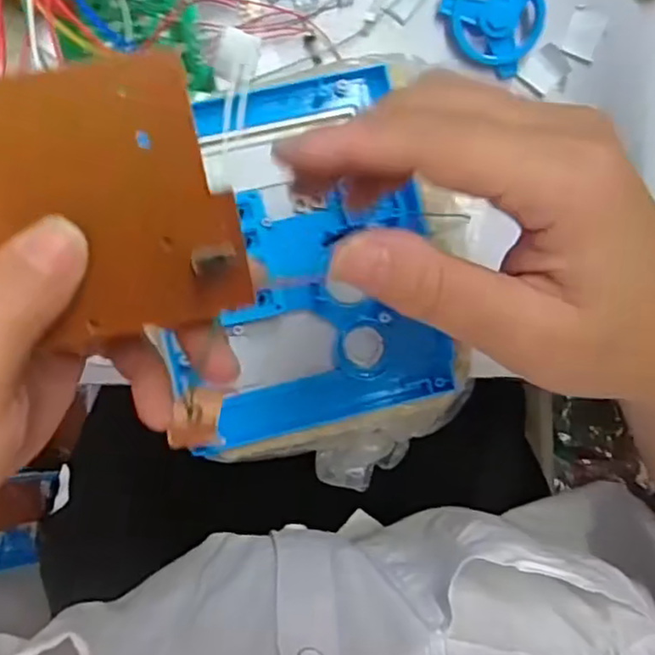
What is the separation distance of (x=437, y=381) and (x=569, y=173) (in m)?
0.180

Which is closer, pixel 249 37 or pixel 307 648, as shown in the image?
pixel 307 648

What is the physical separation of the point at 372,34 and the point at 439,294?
0.230 meters

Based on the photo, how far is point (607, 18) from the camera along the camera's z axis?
1.172 ft

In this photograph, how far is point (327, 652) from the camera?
0.266 metres

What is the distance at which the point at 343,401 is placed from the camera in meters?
0.339

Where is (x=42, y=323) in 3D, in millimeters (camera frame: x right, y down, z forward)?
(-74, -1, 177)

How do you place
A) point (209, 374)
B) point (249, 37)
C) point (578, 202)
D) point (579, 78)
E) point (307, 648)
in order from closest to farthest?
point (578, 202) < point (209, 374) < point (307, 648) < point (249, 37) < point (579, 78)

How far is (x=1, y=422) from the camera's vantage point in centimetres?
18.6

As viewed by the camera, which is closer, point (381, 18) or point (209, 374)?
point (209, 374)

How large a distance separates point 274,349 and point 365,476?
88 millimetres

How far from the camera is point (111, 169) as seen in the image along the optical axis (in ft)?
0.577

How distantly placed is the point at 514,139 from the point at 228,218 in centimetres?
7.9

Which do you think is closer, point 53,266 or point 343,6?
point 53,266

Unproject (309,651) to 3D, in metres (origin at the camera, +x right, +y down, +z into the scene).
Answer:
(-0.007, 0.121, 0.265)

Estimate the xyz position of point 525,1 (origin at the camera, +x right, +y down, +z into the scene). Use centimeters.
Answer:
(10.4, -17.2, 33.8)

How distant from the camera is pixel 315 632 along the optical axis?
0.894 ft

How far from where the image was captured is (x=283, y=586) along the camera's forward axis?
11.45 inches

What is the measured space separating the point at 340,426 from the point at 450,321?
0.173 m

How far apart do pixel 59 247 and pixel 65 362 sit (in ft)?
0.248

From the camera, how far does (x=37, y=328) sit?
0.581ft

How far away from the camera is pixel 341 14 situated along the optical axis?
34.5 centimetres

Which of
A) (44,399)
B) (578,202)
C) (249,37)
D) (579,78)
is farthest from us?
(579,78)
